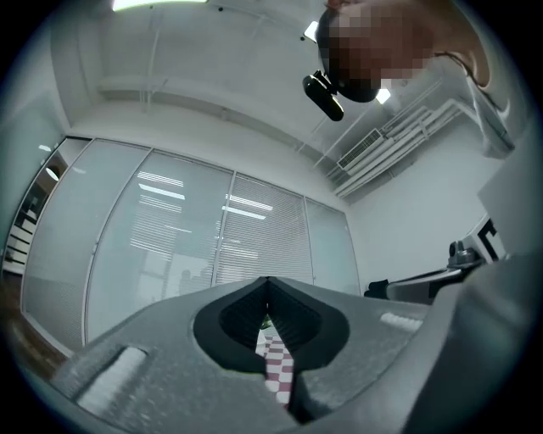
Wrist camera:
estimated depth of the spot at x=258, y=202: 1.54 metres
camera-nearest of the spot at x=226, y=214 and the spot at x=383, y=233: the spot at x=226, y=214
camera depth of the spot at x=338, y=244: 1.90 metres
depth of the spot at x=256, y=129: 2.20 metres
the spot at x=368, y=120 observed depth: 1.71 metres
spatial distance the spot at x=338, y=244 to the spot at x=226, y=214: 1.75 metres
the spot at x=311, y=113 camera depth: 1.78 metres
